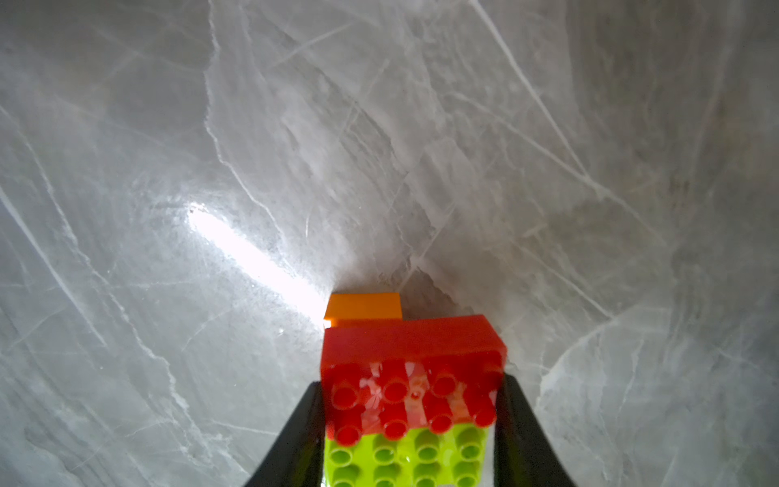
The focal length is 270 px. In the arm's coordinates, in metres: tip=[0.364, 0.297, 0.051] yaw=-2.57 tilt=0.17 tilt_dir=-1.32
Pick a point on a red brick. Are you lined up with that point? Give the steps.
Red brick: at (409, 342)
Where the gripper would land: (389, 398)
Offset right in the picture: about 0.008 m
Offset up in the picture: about 0.018 m
Picture right, in the arm's axes = (cos(yaw), sin(yaw)) = (cos(-2.57), sin(-2.57)) = (-0.841, -0.541)
Picture up, in the arm's axes = (-sin(yaw), cos(yaw)) = (0.541, -0.841)
Move = offset right * picture right + offset up * picture up = 0.008 * (-0.841, -0.541) + 0.018 * (0.541, -0.841) = (0.003, -0.019) m
Goal = tip + move = (0.364, 0.297) + (0.003, -0.019) = (0.367, 0.278) m
Distance to move = sqrt(0.003^2 + (-0.019)^2) = 0.019 m
Lined up (within 0.02 m)? 0.019 < 0.02, so yes
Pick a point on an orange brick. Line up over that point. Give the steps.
Orange brick: at (364, 305)
Where the gripper would land: (389, 398)
Offset right in the picture: about -0.009 m
Offset up in the picture: about 0.018 m
Picture right, in the arm's axes = (cos(yaw), sin(yaw)) = (cos(-2.57), sin(-2.57)) = (-0.841, -0.541)
Picture up, in the arm's axes = (-sin(yaw), cos(yaw)) = (0.541, -0.841)
Move = offset right * picture right + offset up * picture up = -0.009 * (-0.841, -0.541) + 0.018 * (0.541, -0.841) = (0.017, -0.010) m
Goal = tip + move = (0.364, 0.297) + (0.017, -0.010) = (0.381, 0.287) m
Distance to move = sqrt(0.017^2 + (-0.010)^2) = 0.01972 m
Lined up before moving (within 0.02 m)? 0.01972 < 0.02, so yes
